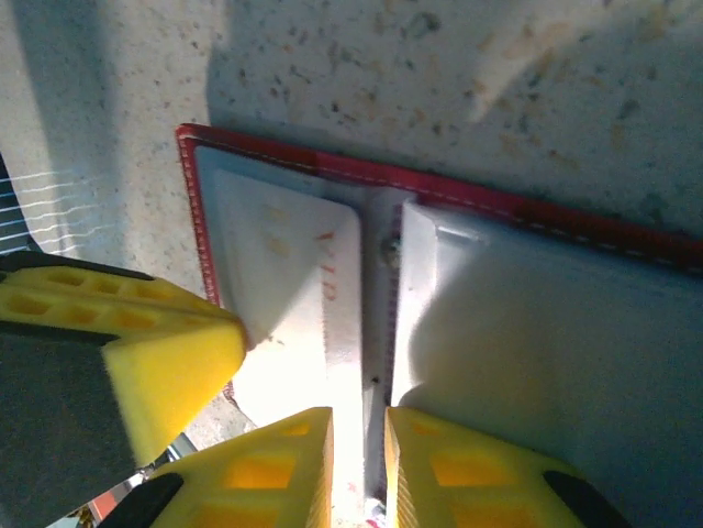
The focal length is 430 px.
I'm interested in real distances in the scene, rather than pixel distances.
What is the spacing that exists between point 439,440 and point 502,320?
0.94 inches

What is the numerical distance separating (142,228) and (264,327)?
110mm

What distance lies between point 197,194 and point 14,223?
1.881 feet

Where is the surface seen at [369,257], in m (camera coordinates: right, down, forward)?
(0.003, -0.002, 0.085)

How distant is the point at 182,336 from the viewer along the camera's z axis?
109 mm

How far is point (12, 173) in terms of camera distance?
0.448m

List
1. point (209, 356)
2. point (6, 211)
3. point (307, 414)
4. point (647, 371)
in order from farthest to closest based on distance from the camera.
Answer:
point (6, 211) > point (209, 356) > point (307, 414) > point (647, 371)

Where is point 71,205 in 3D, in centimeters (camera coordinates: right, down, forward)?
(-19.0, -4.3, 28.7)

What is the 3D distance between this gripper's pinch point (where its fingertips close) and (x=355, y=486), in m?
0.031

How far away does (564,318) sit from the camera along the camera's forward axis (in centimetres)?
6.0

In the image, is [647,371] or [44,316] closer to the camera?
[647,371]

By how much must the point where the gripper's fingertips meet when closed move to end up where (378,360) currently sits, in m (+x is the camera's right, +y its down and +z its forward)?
(0.004, -0.015, 0.001)

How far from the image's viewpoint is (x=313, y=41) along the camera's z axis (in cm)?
8.3

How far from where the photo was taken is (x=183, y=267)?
6.83 inches

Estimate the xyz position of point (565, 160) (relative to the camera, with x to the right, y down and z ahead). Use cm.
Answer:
(2.9, -1.5, 5.7)

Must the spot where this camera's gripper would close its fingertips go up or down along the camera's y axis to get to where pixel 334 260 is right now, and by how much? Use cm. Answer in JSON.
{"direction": "up", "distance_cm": 3.6}

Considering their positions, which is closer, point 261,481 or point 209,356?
point 261,481

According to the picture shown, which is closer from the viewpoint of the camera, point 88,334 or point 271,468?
point 271,468

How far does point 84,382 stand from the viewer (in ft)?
0.314

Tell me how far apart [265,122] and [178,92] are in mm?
45

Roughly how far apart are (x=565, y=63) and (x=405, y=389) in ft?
0.206

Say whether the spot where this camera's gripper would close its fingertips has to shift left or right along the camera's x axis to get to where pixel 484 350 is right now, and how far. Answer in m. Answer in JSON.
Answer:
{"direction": "right", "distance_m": 0.020}

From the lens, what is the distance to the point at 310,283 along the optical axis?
0.320ft

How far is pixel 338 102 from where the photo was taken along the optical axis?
8.4 cm

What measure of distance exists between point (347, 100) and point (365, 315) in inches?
1.69

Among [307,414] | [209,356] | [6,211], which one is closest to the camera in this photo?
[307,414]

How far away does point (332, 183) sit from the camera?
3.35 inches
